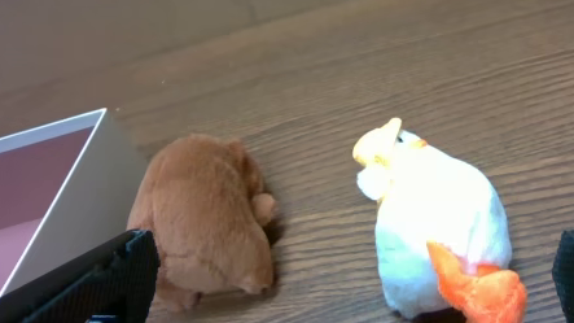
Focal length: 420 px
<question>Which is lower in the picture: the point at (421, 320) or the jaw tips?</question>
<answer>the point at (421, 320)</answer>
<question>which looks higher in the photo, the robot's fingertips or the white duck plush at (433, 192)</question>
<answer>the white duck plush at (433, 192)</answer>
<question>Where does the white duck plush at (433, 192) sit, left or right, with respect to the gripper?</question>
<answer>right</answer>
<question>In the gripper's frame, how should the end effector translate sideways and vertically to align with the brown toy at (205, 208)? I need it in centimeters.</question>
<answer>8.6 centimeters left and 8.9 centimeters down</answer>
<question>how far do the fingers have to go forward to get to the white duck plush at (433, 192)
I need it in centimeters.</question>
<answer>10.3 centimeters</answer>
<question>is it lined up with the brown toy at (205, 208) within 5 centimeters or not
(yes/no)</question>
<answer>no</answer>
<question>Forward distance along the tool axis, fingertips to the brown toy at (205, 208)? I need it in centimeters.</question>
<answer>12.7 centimeters</answer>
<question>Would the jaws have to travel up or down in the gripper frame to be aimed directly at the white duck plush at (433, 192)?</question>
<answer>down</answer>
